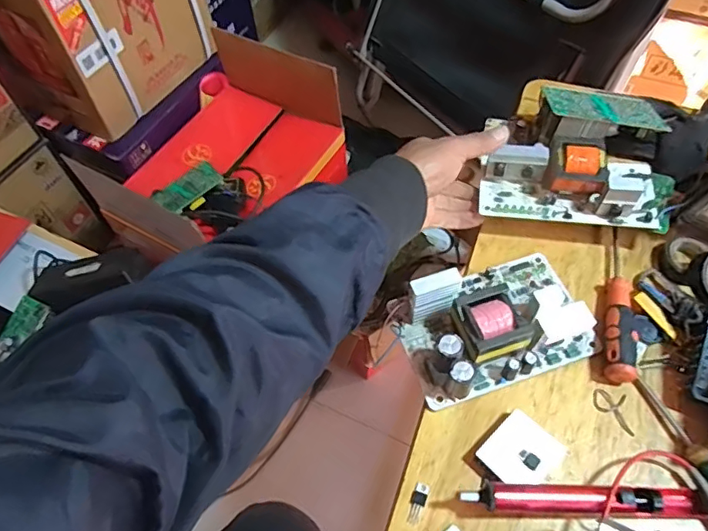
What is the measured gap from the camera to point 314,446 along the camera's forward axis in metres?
0.985

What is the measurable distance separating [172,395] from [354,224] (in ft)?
0.542

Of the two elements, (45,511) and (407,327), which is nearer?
(45,511)

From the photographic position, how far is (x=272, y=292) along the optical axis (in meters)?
0.323

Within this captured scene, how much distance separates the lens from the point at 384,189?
42.4 centimetres

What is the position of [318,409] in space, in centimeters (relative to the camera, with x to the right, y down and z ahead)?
(-6.7, 27.2, 101.1)

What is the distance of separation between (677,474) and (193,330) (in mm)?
387

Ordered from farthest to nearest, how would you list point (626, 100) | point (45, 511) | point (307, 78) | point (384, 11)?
1. point (384, 11)
2. point (307, 78)
3. point (626, 100)
4. point (45, 511)

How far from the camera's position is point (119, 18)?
0.869 m

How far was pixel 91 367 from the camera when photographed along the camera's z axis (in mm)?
239

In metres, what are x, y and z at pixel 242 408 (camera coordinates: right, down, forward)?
(-0.060, 0.076, 0.285)

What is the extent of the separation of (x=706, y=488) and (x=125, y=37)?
0.986 m

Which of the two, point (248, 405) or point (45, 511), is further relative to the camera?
point (248, 405)

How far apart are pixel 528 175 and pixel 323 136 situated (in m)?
0.565

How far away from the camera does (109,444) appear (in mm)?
219

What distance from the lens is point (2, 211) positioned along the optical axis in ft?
3.184

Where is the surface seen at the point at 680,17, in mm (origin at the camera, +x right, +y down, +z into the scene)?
(688, -523, 1118)

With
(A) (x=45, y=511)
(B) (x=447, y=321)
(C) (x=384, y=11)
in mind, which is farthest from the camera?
(C) (x=384, y=11)

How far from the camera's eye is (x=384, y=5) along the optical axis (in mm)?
1131

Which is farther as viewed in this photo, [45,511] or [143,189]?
[143,189]

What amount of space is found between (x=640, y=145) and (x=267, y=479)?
78.7 cm

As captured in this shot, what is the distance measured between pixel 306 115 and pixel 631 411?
0.786 metres

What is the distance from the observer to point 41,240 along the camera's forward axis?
36.64 inches
